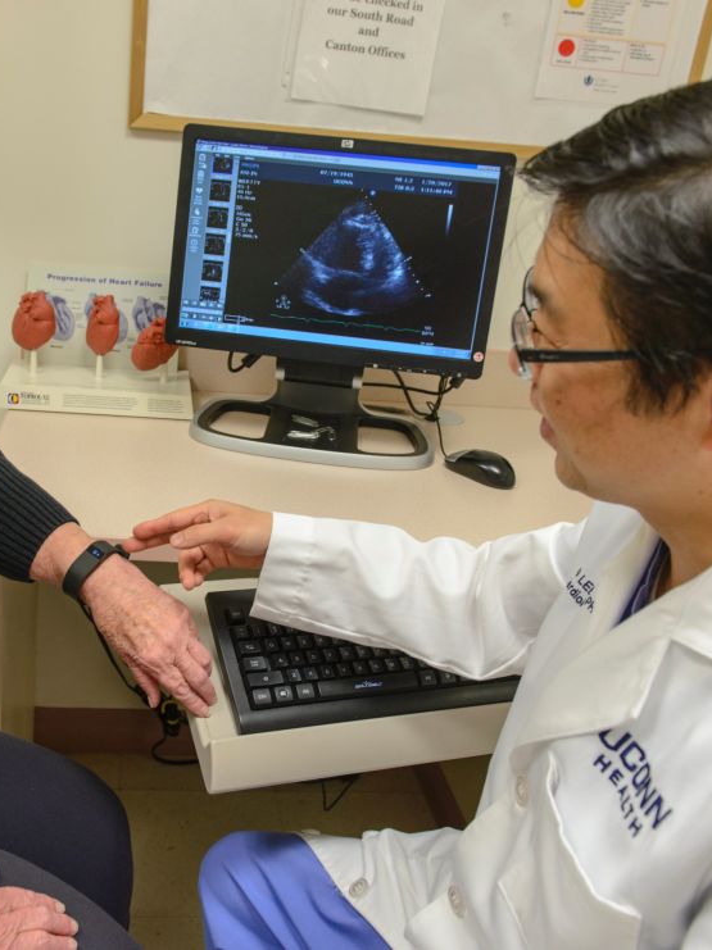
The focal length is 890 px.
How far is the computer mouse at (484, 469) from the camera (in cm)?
148.2
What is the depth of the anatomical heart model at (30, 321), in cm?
156.2
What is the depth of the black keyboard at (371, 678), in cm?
101.6
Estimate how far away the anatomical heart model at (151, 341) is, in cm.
161.7
